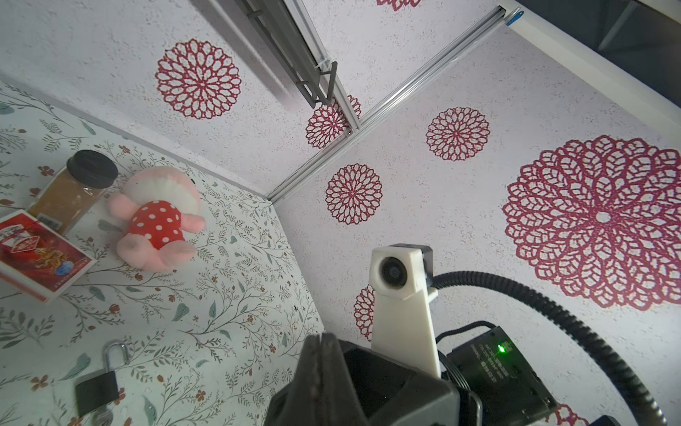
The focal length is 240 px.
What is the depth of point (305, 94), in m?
0.539
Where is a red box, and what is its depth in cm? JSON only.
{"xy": [43, 262], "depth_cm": 25.9}
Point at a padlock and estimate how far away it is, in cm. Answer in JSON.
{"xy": [95, 391], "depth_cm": 24.6}
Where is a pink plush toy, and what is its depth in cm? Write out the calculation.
Location: (159, 200)
Edges: (147, 168), (168, 270)
Span in pixels = sqrt((168 - 147)**2 + (270 - 168)**2) = 104 px
Physical span ~ 16.5 cm
Distance from the camera = focal length * physical span / span in pixels = 240 * 16.5 / 104 = 38.1 cm
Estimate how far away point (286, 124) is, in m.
0.726
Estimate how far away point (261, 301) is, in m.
0.551
